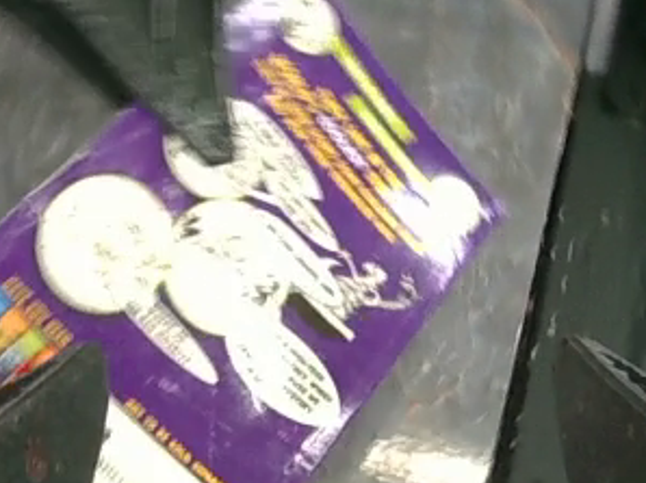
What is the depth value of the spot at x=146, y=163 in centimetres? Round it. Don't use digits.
twenty-eight centimetres
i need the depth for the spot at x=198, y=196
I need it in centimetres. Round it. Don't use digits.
twenty-eight centimetres
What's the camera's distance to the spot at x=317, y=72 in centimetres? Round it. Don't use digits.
thirty-two centimetres
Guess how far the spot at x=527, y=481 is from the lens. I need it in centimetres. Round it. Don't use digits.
thirty-seven centimetres
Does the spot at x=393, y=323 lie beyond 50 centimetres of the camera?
no
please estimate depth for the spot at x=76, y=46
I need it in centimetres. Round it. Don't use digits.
twenty-seven centimetres
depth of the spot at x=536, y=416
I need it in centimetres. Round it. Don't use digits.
thirty-eight centimetres
